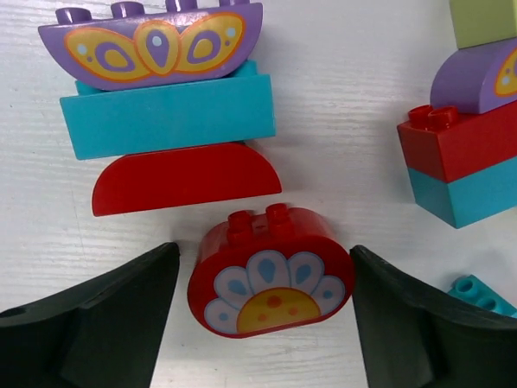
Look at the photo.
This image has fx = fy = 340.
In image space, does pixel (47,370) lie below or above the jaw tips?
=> Pixel (47,370) appears below the jaw tips in the image.
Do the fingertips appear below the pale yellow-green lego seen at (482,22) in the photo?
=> Yes.
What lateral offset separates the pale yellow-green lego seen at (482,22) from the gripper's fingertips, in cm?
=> The arm's lateral step to align the jaws with the pale yellow-green lego seen at (482,22) is 7.7 cm right.
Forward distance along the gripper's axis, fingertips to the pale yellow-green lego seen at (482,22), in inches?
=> To be level with the pale yellow-green lego seen at (482,22), the gripper must still advance 1.6 in.
